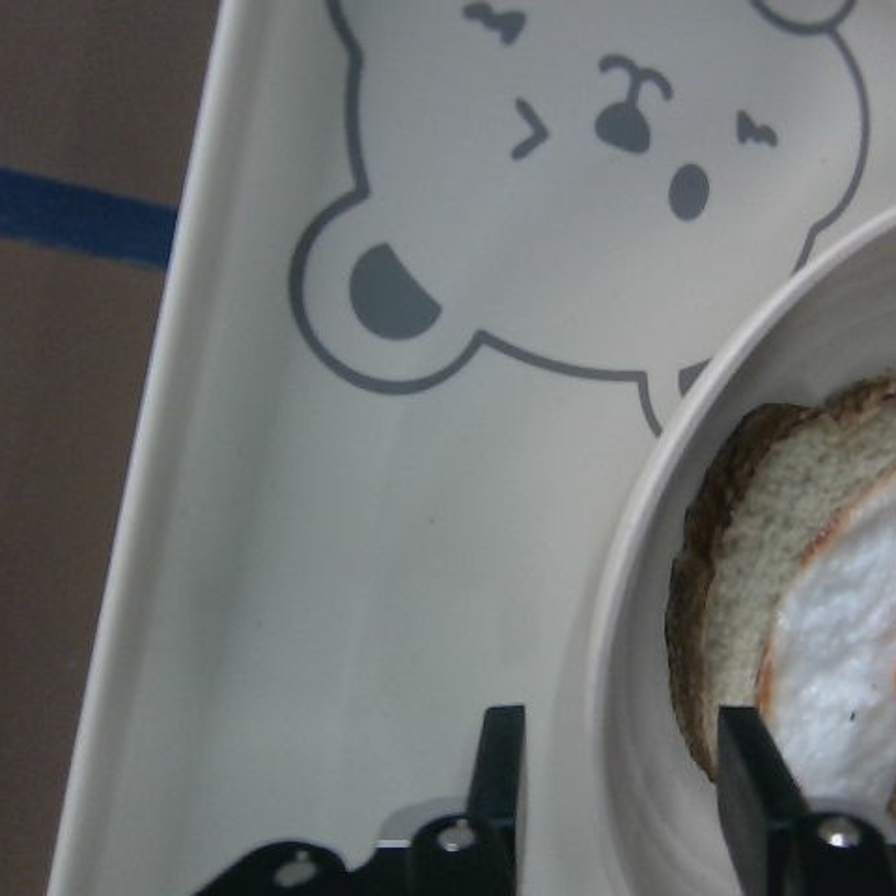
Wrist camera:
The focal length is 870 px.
| Gripper-view vertical move to the fried egg | up |
| side offset from the jaws to the fried egg (inches) | right: 1.9 |
| the fried egg ahead of fingertips along the approach axis (inches) | 0.6 |
